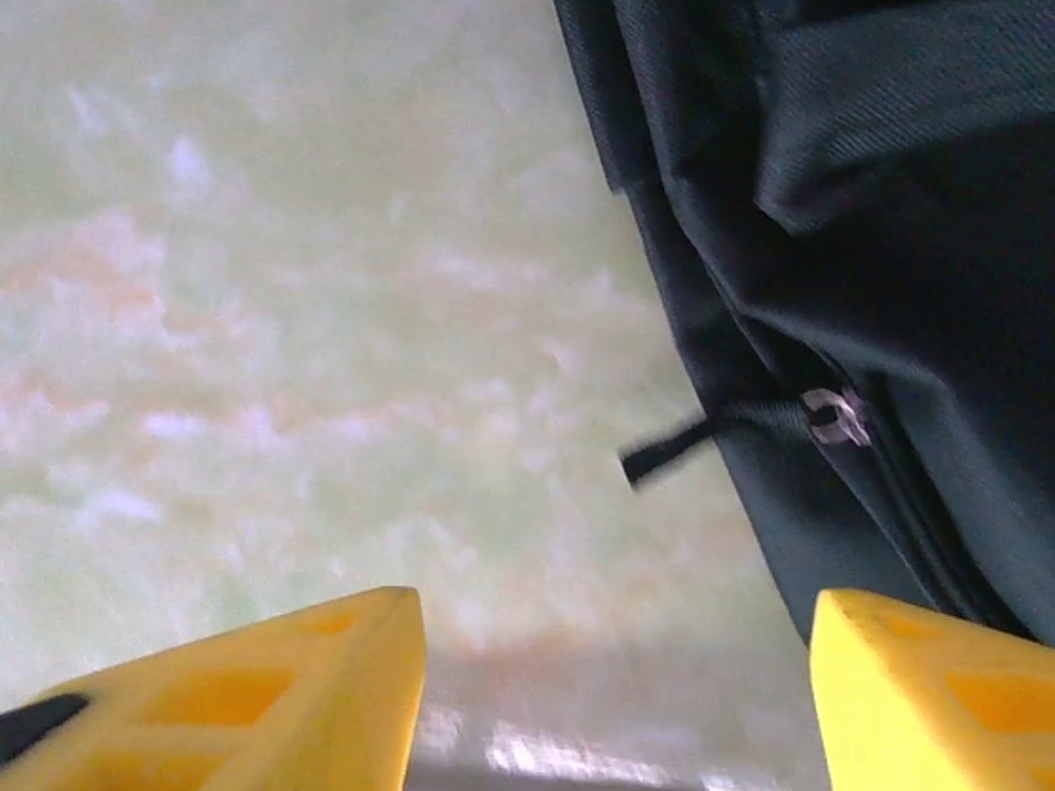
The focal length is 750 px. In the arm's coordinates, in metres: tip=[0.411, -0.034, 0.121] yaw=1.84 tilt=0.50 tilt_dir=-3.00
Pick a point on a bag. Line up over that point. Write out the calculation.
Bag: at (949, 234)
Going straight down, the gripper lands at: (591, 447)
Gap right in the picture ~ 0.090 m
Gap up in the picture ~ 0.058 m
Picture right, in the arm's axes = (cos(yaw), sin(yaw)) = (cos(1.84), sin(1.84)) = (-0.266, 0.964)
Picture up, in the arm's axes = (-sin(yaw), cos(yaw)) = (-0.964, -0.266)
Move = gap right * picture right + gap up * picture up = 0.090 * (-0.266, 0.964) + 0.058 * (-0.964, -0.266) = (-0.080, 0.071) m
Goal = tip + move = (0.411, -0.034) + (-0.080, 0.071) = (0.331, 0.037) m
Distance to move = sqrt((-0.080)**2 + 0.071**2) = 0.107 m
Lined up before moving (within 0.02 m)? 0.107 >= 0.02, so no
